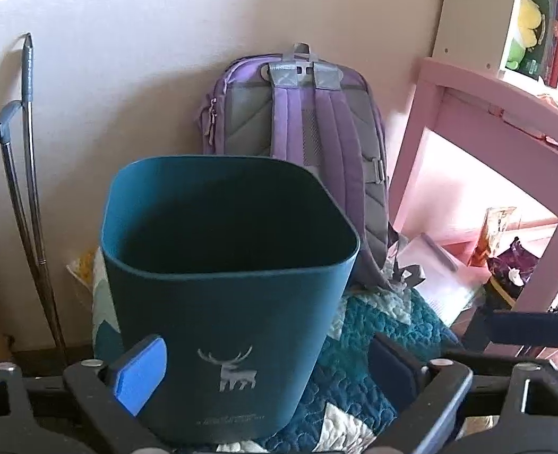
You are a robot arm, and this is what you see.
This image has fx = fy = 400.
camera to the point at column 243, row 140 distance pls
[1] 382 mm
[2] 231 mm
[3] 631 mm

[3] 631 mm

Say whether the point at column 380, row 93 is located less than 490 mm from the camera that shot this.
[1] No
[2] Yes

[1] No

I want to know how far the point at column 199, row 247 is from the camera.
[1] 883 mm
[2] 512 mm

[2] 512 mm

